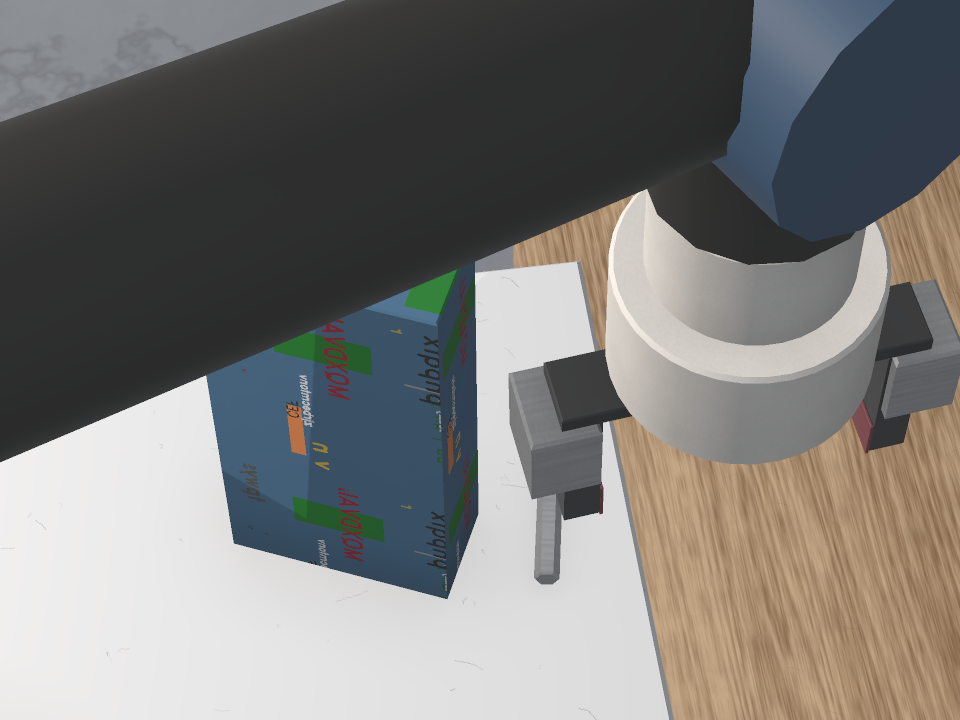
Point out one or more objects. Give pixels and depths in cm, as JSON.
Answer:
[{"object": "box", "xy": [360, 439], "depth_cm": 87.2}]

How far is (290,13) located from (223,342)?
80.1cm

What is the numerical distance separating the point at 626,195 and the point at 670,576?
1492 mm

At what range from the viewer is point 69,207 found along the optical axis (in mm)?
468

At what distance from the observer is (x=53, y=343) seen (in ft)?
1.524

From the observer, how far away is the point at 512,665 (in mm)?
927

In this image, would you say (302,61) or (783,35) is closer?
(302,61)

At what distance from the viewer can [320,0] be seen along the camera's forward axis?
1.268m

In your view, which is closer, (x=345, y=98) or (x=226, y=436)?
(x=345, y=98)

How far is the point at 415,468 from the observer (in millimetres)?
876

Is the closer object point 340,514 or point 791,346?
point 791,346

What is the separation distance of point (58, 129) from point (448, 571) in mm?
473

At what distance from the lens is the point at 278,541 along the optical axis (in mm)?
946

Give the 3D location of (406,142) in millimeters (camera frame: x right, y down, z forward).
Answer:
(-15, -44, 500)

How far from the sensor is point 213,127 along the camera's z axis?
0.484 meters

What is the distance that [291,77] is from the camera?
49.7 cm

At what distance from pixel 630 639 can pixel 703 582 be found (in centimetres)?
109.4

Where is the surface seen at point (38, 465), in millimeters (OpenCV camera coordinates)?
(-175, 42, 981)
